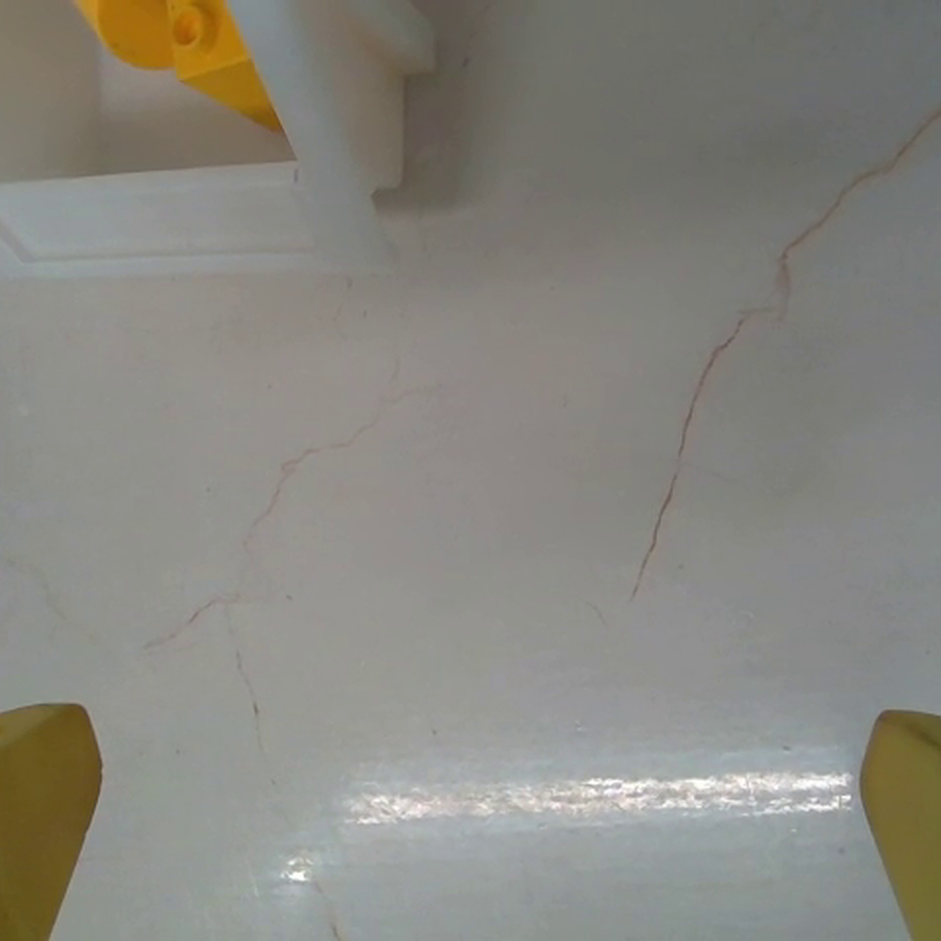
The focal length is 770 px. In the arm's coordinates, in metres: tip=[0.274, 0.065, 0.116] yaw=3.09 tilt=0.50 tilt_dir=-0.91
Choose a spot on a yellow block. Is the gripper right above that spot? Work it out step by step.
Yellow block: pixel (181, 36)
Spot straight below the gripper: (621, 569)
Offset right in the image ≈ -0.091 m
Offset up in the image ≈ 0.122 m
Image right, in the arm's axes = (cos(yaw), sin(yaw)) = (cos(3.09), sin(3.09)) = (-0.999, 0.052)
Image up, in the arm's axes = (-sin(yaw), cos(yaw)) = (-0.052, -0.999)
Move = offset right · image right + offset up · image up = -0.091 · (-0.999, 0.052) + 0.122 · (-0.052, -0.999) = (0.085, -0.127) m
New position = tip + move = (0.274, 0.065) + (0.085, -0.127) = (0.359, -0.062) m
Length of the move = √(0.085² + (-0.127)²) = 0.153 m
Lined up (within 0.02 m)? 0.153 ≥ 0.02, so no
